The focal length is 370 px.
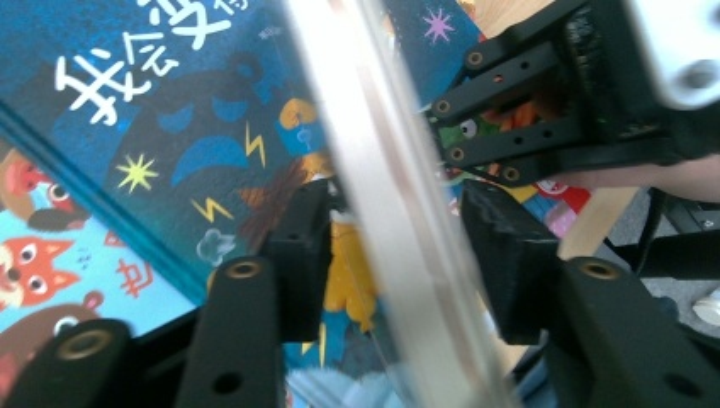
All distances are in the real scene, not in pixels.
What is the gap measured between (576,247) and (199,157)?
256 millimetres

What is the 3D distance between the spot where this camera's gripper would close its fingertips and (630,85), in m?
0.087

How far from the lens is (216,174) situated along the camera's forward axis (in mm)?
174

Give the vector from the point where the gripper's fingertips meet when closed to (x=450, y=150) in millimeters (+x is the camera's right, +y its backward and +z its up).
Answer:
(36, -76, 29)

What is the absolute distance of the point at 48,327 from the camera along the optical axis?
0.523 ft

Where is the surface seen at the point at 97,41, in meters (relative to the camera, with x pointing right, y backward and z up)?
(-0.117, -0.163, 0.072)

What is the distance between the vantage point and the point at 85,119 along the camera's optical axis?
16.0cm

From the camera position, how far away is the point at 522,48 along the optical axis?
0.527 ft

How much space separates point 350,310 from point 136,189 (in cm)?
11.5

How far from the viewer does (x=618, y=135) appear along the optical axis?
133mm

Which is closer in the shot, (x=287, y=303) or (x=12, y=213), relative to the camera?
(x=287, y=303)

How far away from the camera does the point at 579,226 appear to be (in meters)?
0.268

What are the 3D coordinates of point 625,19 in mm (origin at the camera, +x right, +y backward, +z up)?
(84, -115, 58)

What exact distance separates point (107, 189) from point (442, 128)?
6.40 inches

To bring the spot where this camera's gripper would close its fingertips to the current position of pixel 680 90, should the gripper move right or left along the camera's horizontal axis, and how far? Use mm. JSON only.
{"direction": "right", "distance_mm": 81}

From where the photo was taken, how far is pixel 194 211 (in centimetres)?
17.0

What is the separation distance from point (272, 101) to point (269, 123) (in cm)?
1.1

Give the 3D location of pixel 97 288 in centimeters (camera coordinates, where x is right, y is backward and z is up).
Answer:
(-11.8, -16.5, -3.8)

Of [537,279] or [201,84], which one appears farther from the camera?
[201,84]

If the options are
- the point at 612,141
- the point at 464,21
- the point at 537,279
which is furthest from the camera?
the point at 464,21

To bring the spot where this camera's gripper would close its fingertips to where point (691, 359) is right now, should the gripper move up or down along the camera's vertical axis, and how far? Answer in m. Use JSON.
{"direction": "down", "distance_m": 0.020}

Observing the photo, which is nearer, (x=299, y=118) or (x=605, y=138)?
(x=605, y=138)

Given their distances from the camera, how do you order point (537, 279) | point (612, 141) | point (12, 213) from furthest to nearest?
1. point (12, 213)
2. point (612, 141)
3. point (537, 279)

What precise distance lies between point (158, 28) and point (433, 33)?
0.468ft

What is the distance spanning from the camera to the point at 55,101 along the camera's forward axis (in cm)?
15.8

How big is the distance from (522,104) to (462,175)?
5.8cm

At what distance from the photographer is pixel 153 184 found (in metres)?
0.166
